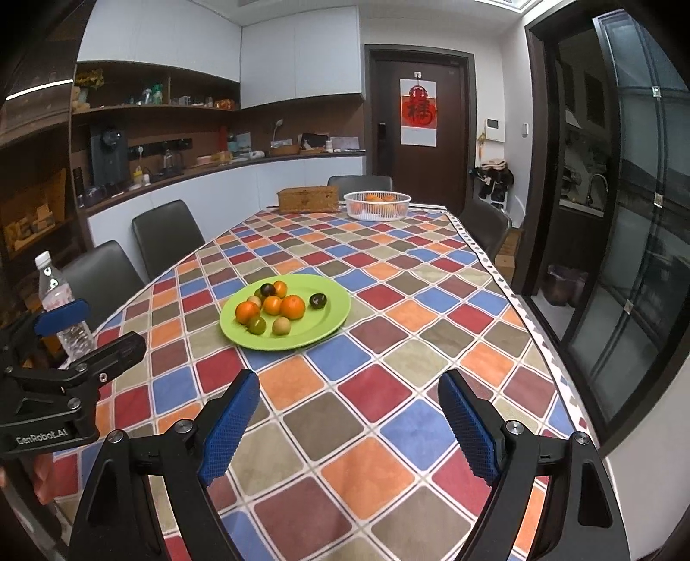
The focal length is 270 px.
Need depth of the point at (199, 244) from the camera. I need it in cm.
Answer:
121.5 centimetres
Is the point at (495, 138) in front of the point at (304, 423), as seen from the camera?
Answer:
no
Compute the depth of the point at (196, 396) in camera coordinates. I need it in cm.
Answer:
28.8 centimetres
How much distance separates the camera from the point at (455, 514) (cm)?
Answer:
16.6 centimetres
